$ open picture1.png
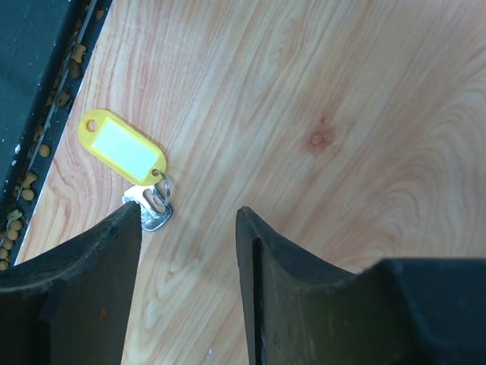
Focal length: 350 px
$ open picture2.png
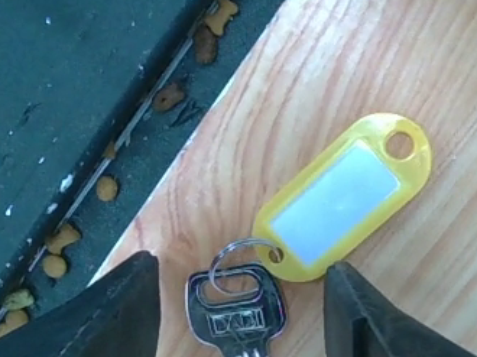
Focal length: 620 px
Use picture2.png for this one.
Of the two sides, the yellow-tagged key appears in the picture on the right.
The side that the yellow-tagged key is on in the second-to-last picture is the left.
